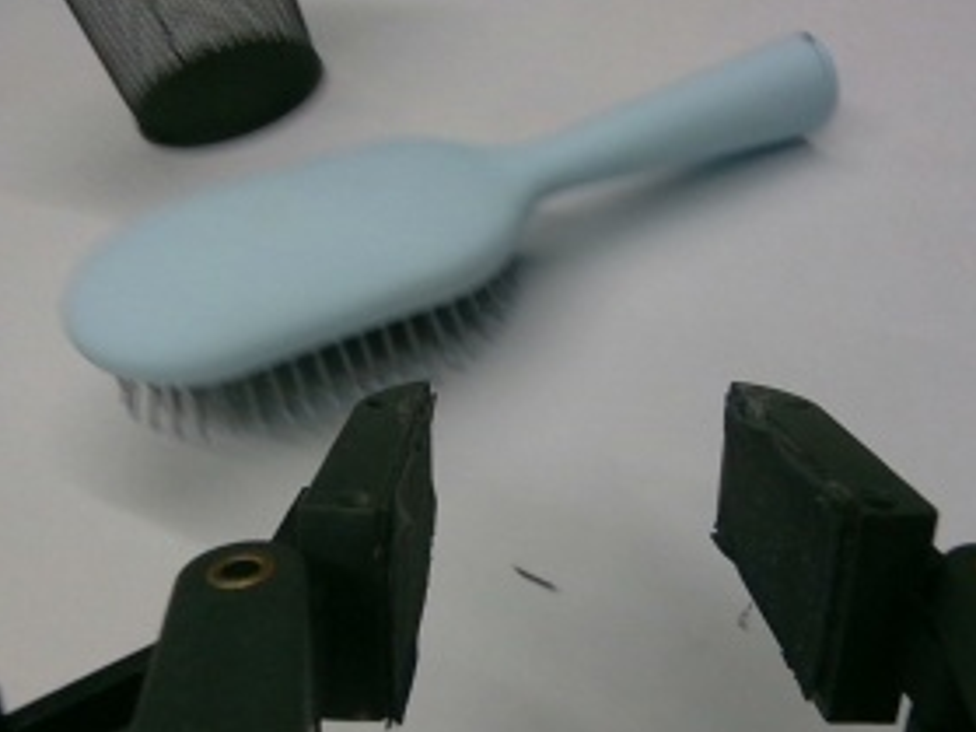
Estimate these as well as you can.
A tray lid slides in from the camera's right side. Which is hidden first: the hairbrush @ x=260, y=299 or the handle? the handle
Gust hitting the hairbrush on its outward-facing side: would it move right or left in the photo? right
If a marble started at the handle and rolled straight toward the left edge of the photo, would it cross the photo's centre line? yes
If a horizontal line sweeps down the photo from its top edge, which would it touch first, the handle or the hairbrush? the handle
